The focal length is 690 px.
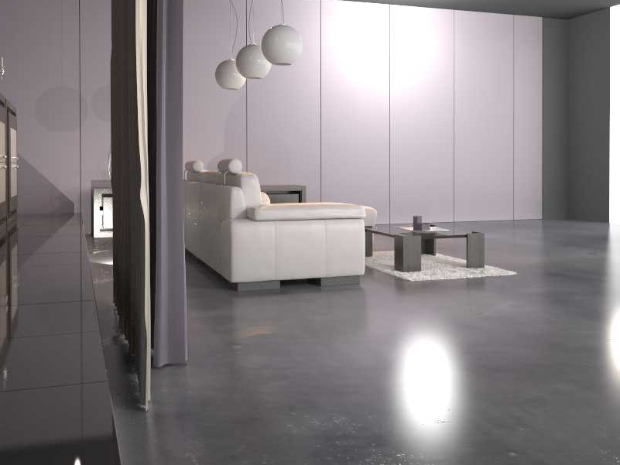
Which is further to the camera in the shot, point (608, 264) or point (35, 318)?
point (608, 264)

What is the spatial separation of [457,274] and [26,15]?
18.9ft

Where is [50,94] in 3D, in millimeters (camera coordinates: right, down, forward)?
(-2996, -1590, 7836)

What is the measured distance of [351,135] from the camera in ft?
29.8

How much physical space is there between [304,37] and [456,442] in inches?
292

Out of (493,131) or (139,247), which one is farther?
(493,131)

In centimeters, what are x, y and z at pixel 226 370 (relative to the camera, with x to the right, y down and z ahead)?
(-33, 54, 275)

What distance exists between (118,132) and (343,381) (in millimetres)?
1764

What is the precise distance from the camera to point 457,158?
9.65m

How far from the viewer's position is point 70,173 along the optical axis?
315 inches

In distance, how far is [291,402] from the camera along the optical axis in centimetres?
239

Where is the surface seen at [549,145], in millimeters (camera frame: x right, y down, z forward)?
(3580, -1296, 10162)

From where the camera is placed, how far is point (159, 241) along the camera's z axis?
2.70 meters

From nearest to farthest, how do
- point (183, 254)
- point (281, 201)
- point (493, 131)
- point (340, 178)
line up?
point (183, 254) → point (281, 201) → point (340, 178) → point (493, 131)

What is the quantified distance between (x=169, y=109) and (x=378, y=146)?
6758mm

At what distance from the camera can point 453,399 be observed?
95.1 inches

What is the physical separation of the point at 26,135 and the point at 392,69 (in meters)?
4.71

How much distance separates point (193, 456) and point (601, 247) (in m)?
5.69

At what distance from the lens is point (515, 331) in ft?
11.1

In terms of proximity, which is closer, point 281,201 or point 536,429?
point 536,429

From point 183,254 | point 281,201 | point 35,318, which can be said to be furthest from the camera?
point 281,201

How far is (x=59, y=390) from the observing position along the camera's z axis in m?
1.59

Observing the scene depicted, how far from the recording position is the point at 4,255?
12.9 ft
